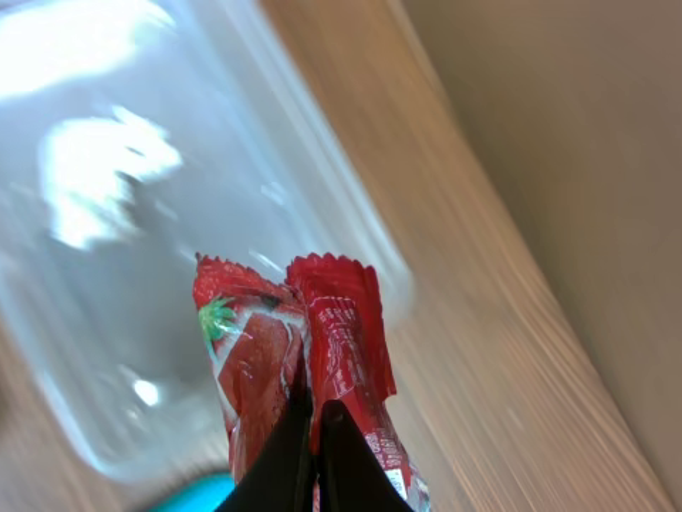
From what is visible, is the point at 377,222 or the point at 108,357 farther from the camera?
the point at 377,222

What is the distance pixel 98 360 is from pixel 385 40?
355 mm

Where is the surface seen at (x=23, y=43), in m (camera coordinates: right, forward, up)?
(-0.231, 0.322, 0.155)

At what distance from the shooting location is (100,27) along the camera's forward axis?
1.121 feet

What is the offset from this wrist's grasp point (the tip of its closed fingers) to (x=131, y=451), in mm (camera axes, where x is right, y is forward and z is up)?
(-132, 200, -95)

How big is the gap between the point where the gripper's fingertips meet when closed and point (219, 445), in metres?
0.25

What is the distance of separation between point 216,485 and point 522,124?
1.119ft

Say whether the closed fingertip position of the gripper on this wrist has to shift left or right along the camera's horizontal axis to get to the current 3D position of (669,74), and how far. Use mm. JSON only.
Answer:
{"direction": "right", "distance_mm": 185}

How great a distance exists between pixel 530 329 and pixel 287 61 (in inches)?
12.23

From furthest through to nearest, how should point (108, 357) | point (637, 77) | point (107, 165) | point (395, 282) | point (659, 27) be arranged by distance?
1. point (395, 282)
2. point (107, 165)
3. point (108, 357)
4. point (637, 77)
5. point (659, 27)

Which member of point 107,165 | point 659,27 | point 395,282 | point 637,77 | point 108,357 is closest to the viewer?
point 659,27

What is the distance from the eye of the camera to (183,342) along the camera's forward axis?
1.038 feet

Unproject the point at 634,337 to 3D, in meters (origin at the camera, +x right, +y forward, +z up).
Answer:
(0.225, 0.362, -0.063)

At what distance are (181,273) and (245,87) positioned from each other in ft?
0.52

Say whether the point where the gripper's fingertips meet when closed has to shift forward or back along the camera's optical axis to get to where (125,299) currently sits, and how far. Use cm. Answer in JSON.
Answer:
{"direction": "forward", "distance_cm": 21.5}

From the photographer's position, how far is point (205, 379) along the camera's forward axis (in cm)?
31.5

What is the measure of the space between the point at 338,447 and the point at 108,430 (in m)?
0.28

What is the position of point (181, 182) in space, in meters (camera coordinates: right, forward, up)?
(-0.119, 0.338, 0.054)

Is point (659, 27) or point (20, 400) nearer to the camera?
point (659, 27)

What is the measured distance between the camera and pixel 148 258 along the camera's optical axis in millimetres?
320

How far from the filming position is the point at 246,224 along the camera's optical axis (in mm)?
347

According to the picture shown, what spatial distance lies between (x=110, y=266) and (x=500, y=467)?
1.106 ft

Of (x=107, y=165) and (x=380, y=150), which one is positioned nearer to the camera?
(x=107, y=165)

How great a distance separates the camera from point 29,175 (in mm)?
306

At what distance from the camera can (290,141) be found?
0.37m

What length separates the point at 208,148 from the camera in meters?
0.35

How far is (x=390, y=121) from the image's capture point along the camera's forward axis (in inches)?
16.05
